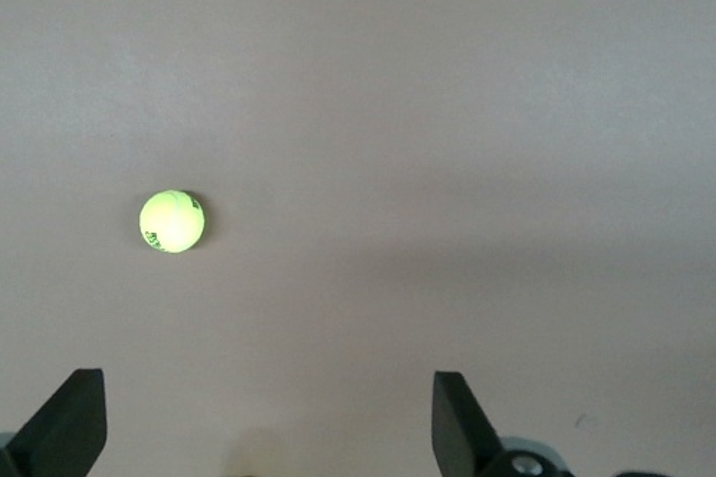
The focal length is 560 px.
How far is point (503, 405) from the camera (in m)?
0.677
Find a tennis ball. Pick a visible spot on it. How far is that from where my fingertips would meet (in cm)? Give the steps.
Where the fingertips would meet: pixel (268, 403), depth ≈ 16.4 cm
Tennis ball: pixel (173, 221), depth ≈ 59.3 cm
Ahead = object depth - fingertip depth = 59.3 - 16.4 = 42.9 cm
Right of the fingertips ≈ -12.8 cm
Down from the fingertips ≈ -3.1 cm
Distance = sqrt(ahead^2 + right^2 + down^2) = sqrt(42.9^2 + (-12.8)^2 + (-3.1)^2) = 44.9 cm
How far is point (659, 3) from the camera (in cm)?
62.5
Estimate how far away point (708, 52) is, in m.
0.632
